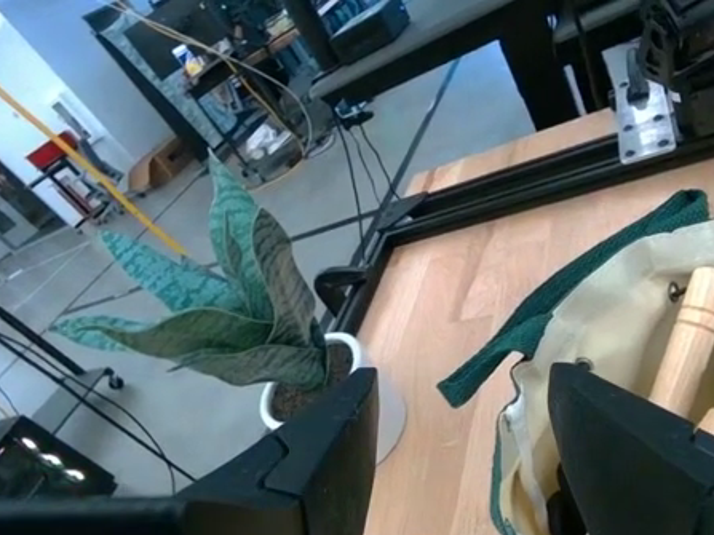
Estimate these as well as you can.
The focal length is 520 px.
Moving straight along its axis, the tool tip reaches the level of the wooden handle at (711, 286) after 0.109 meters.
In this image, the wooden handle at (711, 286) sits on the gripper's right.
